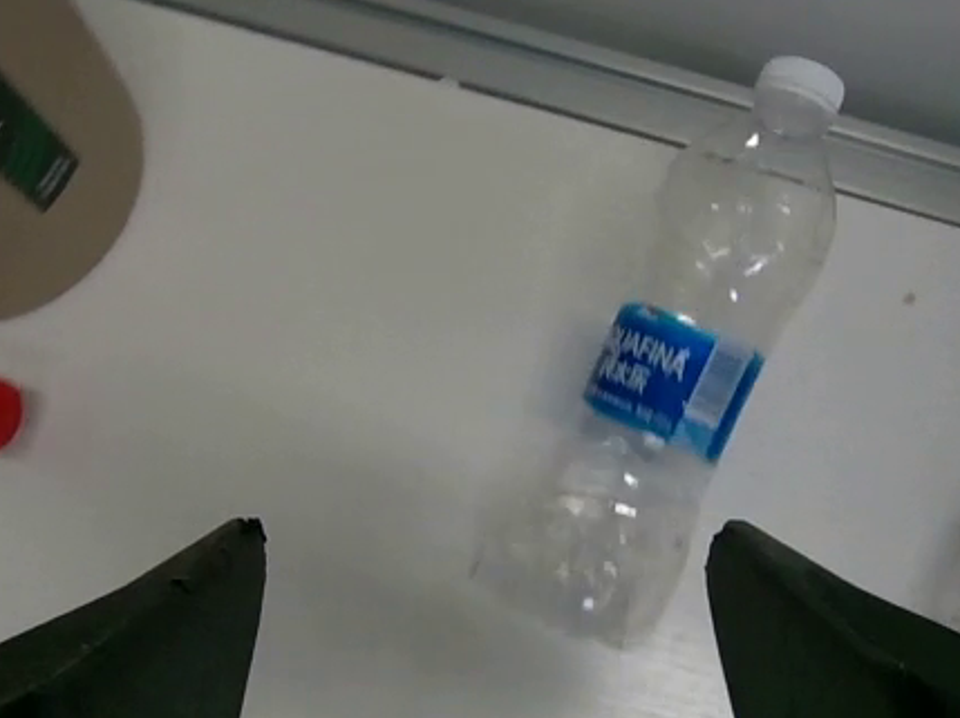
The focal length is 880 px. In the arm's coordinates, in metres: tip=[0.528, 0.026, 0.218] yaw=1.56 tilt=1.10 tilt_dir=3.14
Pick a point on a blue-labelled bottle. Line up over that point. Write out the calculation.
Blue-labelled bottle: pixel (587, 555)
Spot straight below the gripper: (501, 596)
Error right in the picture ≈ 0.037 m
Error up in the picture ≈ 0.016 m
Picture right, in the arm's axes = (cos(yaw), sin(yaw)) = (cos(1.56), sin(1.56)) = (0.011, 1.000)
Picture up, in the arm's axes = (-sin(yaw), cos(yaw)) = (-1.000, 0.011)
Move = error right * picture right + error up * picture up = 0.037 * (0.011, 1.000) + 0.016 * (-1.000, 0.011) = (-0.016, 0.037) m
Target = tip + move = (0.528, 0.026) + (-0.016, 0.037) = (0.512, 0.063) m
Length of the move = sqrt((-0.016)^2 + 0.037^2) = 0.040 m
Lined up before moving (within 0.02 m)? 0.040 >= 0.02, so no
